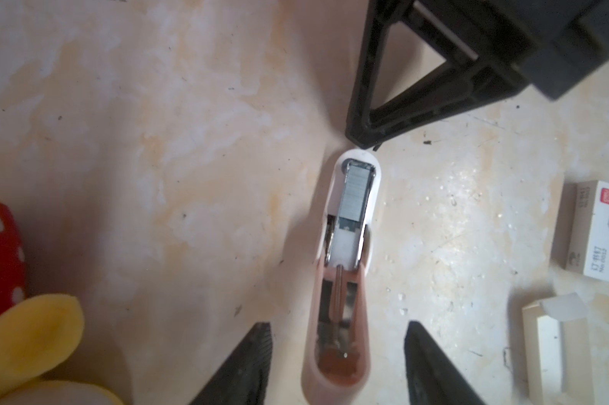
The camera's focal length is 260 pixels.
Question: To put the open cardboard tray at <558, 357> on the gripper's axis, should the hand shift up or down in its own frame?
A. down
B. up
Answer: A.

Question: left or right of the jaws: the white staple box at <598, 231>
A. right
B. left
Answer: A.

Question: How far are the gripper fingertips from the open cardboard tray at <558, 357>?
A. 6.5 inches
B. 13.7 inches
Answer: A.

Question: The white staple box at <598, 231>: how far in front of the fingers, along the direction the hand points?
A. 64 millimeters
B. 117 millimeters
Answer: A.

